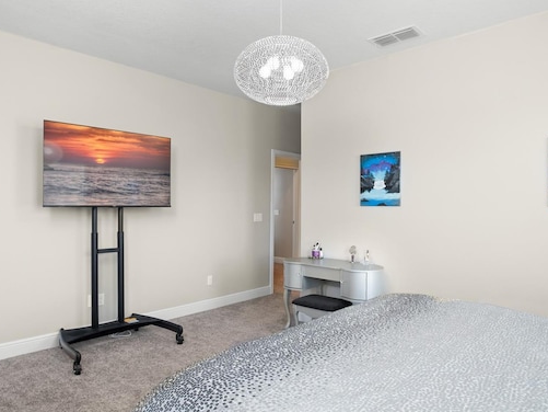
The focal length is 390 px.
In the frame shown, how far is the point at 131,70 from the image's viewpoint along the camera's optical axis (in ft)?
13.4

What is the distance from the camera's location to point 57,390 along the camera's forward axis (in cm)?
262

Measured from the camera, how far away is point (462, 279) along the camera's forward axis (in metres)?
3.52

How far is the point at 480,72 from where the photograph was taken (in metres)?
3.44

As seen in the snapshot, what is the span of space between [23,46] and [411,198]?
3.74 m

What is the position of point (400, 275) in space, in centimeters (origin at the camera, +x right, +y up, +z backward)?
(120, -66, -386)

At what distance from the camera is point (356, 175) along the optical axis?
4.17 meters

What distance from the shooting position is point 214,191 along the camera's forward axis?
16.2 ft

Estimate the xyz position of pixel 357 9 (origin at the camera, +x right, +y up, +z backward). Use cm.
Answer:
(61, 145, -298)

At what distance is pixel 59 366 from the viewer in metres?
3.03

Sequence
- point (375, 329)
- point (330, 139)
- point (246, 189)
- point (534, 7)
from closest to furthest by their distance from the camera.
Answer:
point (375, 329)
point (534, 7)
point (330, 139)
point (246, 189)

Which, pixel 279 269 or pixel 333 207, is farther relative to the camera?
pixel 279 269

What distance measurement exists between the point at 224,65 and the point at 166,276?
2389 mm

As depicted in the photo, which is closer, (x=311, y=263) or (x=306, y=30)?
(x=306, y=30)

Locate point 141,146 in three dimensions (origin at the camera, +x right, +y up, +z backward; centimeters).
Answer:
(-127, 57, -371)

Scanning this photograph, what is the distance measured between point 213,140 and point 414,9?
271 cm

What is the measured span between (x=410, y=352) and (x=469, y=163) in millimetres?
2430

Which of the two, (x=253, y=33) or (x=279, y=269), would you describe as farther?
(x=279, y=269)

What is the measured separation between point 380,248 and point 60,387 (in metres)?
2.99

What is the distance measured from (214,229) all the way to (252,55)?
3066 mm

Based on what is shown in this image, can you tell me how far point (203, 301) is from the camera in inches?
188

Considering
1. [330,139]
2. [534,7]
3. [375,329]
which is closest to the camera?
[375,329]

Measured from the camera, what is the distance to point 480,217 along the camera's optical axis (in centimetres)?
342
